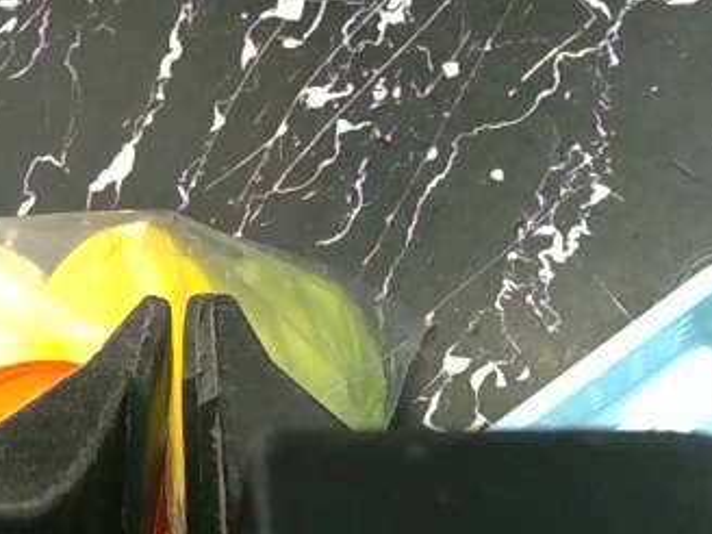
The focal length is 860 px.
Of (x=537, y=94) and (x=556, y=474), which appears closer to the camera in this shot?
(x=556, y=474)

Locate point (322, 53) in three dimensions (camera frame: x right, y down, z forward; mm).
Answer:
(-15, -92, 366)

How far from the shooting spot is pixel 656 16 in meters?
0.333

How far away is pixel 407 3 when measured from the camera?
0.360m

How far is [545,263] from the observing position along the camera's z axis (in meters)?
0.326

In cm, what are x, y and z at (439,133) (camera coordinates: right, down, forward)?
(3.3, -5.3, 34.6)

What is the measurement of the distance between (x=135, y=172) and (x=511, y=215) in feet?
0.544

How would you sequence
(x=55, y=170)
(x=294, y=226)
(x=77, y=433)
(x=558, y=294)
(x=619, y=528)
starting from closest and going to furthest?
(x=619, y=528) → (x=77, y=433) → (x=558, y=294) → (x=294, y=226) → (x=55, y=170)

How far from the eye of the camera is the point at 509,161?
337mm

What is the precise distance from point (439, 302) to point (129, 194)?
14.8cm

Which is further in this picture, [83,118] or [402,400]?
[83,118]

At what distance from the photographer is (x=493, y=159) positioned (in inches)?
13.32

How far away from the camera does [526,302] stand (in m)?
0.325

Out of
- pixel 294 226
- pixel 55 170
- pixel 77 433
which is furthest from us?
pixel 55 170

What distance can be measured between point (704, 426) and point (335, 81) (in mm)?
188

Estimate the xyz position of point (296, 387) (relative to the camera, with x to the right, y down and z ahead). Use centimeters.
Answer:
(-0.7, 1.4, 10.0)

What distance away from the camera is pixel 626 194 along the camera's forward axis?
1.063 ft

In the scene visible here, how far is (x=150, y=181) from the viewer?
376mm

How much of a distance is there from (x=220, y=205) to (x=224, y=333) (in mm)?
252

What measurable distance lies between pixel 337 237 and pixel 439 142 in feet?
0.182

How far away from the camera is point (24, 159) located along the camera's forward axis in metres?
0.396

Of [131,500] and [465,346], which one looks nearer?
[131,500]
